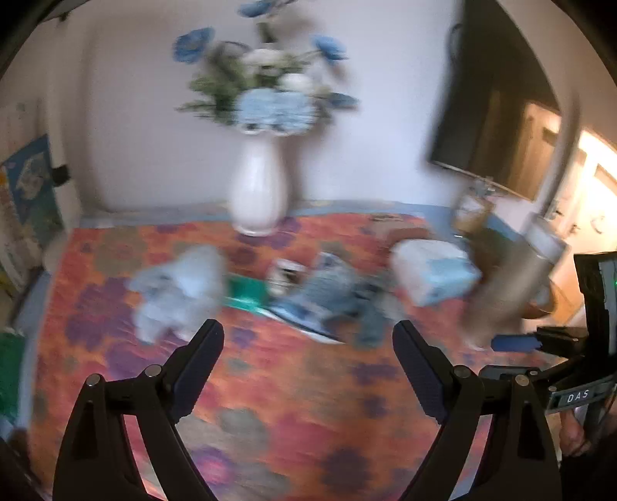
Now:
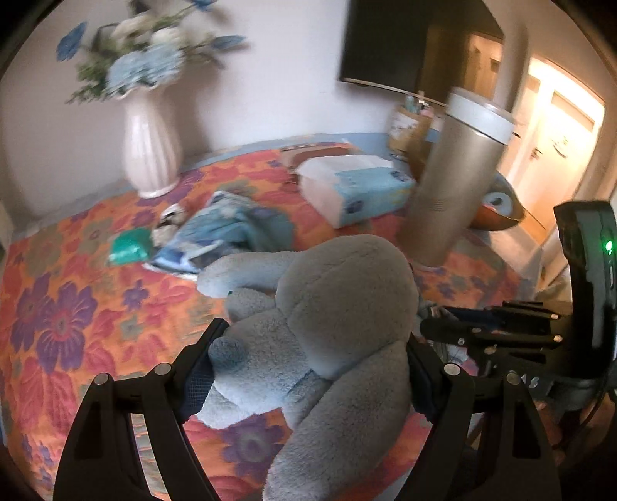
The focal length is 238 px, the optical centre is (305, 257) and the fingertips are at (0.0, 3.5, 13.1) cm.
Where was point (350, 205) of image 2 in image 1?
[433, 291]
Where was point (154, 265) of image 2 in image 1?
[273, 314]
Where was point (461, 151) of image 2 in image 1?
[524, 268]
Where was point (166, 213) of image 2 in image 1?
[286, 267]
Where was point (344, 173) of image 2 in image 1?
[433, 262]
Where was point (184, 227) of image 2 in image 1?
[307, 287]
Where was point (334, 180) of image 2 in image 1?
[425, 267]
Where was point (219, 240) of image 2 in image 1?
[337, 307]
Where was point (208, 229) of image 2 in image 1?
[330, 295]
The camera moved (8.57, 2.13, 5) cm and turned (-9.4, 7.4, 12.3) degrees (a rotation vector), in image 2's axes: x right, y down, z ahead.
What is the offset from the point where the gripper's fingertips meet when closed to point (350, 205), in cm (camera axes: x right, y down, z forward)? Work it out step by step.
Match in image 1: (433, 291)
Lens distortion: too large to triangulate
Depth by eye: about 25.7 cm
Right of the camera: about 5.0 cm
Down from the camera: about -5.8 cm
From the fingertips = (right, down, depth) - fingertips = (5.0, -5.8, 25.7) - (0.0, 3.5, 13.1) = (5.0, -9.3, 12.6) cm
Is that point where the fingertips would close? no
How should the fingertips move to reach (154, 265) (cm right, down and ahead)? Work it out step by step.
Match in image 1: (273, 314)
Lens distortion: too large to triangulate
Depth by eye: about 19.0 cm
Right of the camera: about -14.2 cm
Down from the camera: about 0.8 cm
From the fingertips = (right, down, depth) - fingertips = (-14.2, 0.8, 19.0) - (0.0, 3.5, 13.1) = (-14.2, -2.7, 5.9) cm
Is that point where the fingertips would close? no
